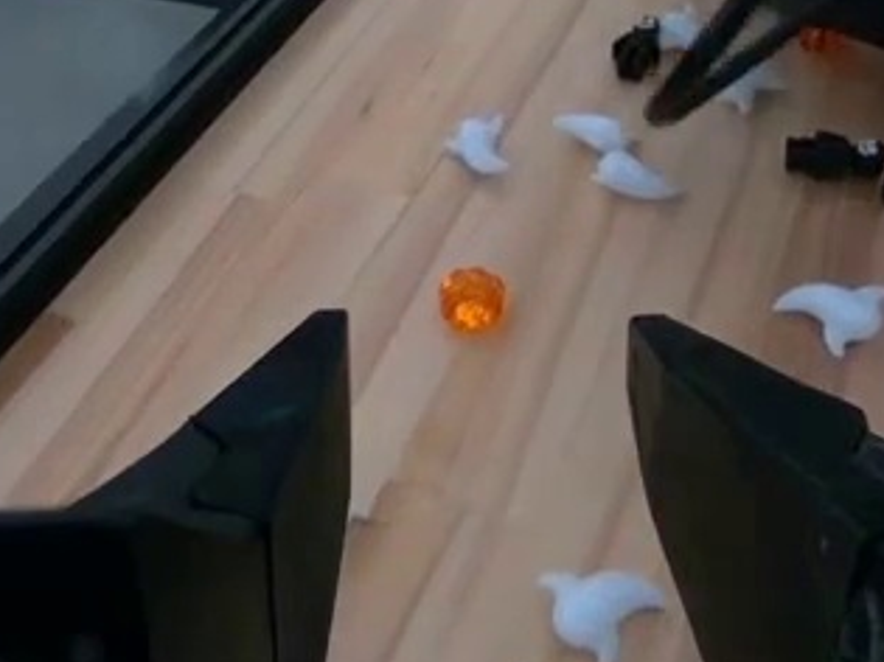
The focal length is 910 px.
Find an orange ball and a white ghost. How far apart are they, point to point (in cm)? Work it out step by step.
Orange ball: at (475, 295), depth ≈ 30.8 cm
White ghost: at (599, 598), depth ≈ 23.7 cm
Gap in the image plane ≈ 7.8 cm
Depth gap = 30.8 − 23.7 = 7.1 cm
Total distance = √(gap in the image plane² + depth gap²) = √(7.8² + 7.1²) = 10.5 cm
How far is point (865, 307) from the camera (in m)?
0.29
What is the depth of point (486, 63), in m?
0.41
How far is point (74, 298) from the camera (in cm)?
34.5
